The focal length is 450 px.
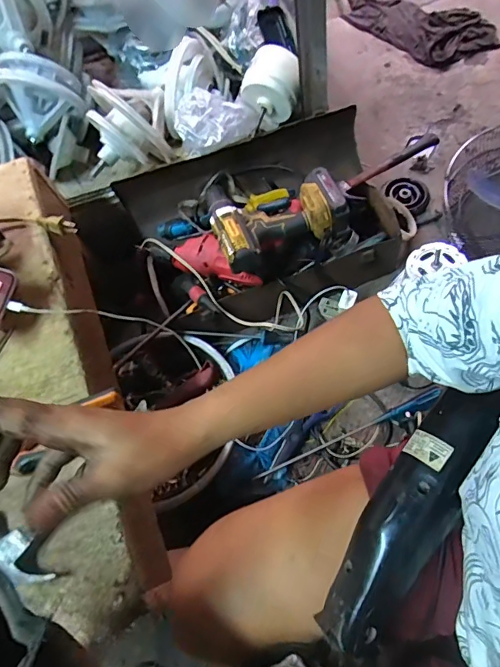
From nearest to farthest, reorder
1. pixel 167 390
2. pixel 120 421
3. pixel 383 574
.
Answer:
pixel 120 421
pixel 383 574
pixel 167 390

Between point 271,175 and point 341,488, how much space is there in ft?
2.065

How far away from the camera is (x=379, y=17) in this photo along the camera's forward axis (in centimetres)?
127.4

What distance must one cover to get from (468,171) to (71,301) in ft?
2.744

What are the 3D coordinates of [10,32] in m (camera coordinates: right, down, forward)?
(-0.379, -0.489, 0.799)

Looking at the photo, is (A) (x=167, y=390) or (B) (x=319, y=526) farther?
(A) (x=167, y=390)

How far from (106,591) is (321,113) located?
780 millimetres

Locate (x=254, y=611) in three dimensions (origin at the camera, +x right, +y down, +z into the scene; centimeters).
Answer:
(0.7, 25.3, 41.4)

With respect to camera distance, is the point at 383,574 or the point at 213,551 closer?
the point at 383,574

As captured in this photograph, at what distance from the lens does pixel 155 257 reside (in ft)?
2.821

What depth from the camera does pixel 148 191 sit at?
0.864 meters

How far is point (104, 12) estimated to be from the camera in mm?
855

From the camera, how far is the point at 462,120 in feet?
3.572

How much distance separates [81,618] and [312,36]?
2.757 ft

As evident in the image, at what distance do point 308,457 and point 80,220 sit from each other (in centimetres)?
58.7

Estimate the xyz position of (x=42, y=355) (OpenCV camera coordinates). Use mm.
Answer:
(-245, 26, 592)

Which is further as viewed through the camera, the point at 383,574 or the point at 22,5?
the point at 22,5

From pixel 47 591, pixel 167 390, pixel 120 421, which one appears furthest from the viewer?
pixel 167 390

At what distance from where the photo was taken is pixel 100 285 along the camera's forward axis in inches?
34.61

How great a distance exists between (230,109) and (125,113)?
0.168 metres

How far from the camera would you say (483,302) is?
29.0 cm

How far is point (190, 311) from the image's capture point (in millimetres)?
859

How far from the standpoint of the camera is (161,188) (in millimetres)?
867
